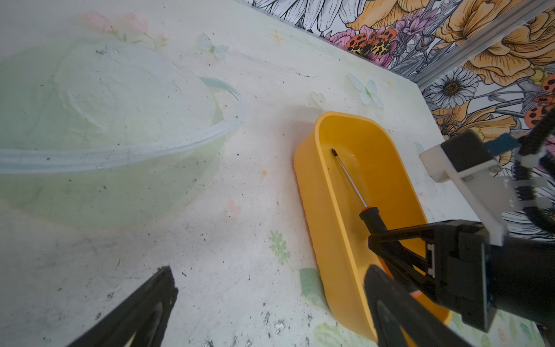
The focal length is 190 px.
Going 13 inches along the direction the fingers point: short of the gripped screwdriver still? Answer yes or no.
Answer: no
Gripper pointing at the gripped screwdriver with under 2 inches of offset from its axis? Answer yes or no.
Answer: no
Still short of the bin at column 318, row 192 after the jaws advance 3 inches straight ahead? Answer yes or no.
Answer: yes
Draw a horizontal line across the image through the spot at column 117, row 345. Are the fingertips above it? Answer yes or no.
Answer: Yes.
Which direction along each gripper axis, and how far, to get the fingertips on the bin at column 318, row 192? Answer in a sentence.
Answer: Go 2.0 inches to the right, 1.2 inches down and 4.6 inches forward.
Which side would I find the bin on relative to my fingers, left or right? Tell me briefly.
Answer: Right for the bin.
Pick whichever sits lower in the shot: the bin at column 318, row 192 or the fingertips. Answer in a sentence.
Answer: The fingertips are lower in the shot.
